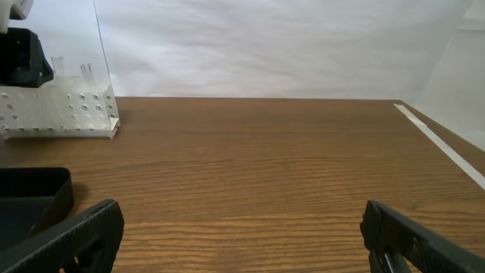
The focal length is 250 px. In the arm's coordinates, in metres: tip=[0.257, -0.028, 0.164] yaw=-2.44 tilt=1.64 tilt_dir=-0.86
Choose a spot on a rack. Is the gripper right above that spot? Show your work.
Rack: pixel (61, 112)
Spot straight below the gripper: below the picture
Gap right in the picture ≈ -0.313 m
Gap up in the picture ≈ 0.283 m
Picture right, in the arm's axes = (cos(yaw), sin(yaw)) = (cos(-2.44), sin(-2.44)) = (-0.764, -0.645)
Picture up, in the arm's axes = (-sin(yaw), cos(yaw)) = (0.645, -0.764)
Move = gap right · picture right + gap up · picture up = -0.313 · (-0.764, -0.645) + 0.283 · (0.645, -0.764) = (0.422, -0.014) m
New position = tip + move = (0.257, -0.028) + (0.422, -0.014) = (0.679, -0.042) m
Distance to move = √(0.422² + (-0.014)²) = 0.422 m
Lined up (within 0.02 m)? 0.422 ≥ 0.02, so no
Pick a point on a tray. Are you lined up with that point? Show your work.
Tray: pixel (34, 192)
Spot straight below the gripper: below the picture
Gap right in the picture ≈ -0.264 m
Gap up in the picture ≈ 0.145 m
Picture right, in the arm's axes = (cos(yaw), sin(yaw)) = (cos(-2.44), sin(-2.44)) = (-0.764, -0.645)
Picture up, in the arm's axes = (-sin(yaw), cos(yaw)) = (0.645, -0.764)
Move = gap right · picture right + gap up · picture up = -0.264 · (-0.764, -0.645) + 0.145 · (0.645, -0.764) = (0.295, 0.060) m
New position = tip + move = (0.257, -0.028) + (0.295, 0.060) = (0.552, 0.032) m
Distance to move = √(0.295² + 0.060²) = 0.301 m
Lined up (within 0.02 m)? 0.301 ≥ 0.02, so no
